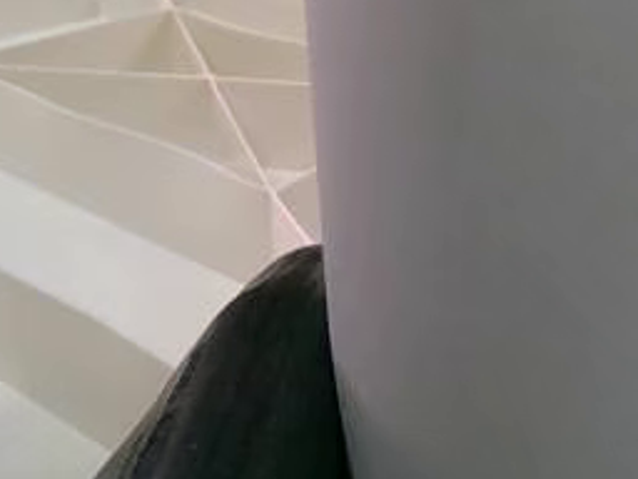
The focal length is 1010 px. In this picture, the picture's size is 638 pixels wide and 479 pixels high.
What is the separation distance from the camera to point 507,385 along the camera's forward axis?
61mm

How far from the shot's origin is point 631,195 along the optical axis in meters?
0.056

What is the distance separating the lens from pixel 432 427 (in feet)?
0.213

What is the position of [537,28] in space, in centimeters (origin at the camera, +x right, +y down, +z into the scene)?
(1.2, -1.2, 5.5)

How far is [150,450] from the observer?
6.7 centimetres

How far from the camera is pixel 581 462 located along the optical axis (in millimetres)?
61

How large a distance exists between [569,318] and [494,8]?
0.019m

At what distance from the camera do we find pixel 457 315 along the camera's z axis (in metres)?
0.061

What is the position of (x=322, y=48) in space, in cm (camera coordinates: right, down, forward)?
(0.0, -1.2, 6.5)

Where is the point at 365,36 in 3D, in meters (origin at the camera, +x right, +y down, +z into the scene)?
(0.003, -0.012, 0.061)

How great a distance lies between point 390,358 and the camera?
6.6cm

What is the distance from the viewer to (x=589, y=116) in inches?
2.17

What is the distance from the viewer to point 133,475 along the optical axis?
6.6 cm
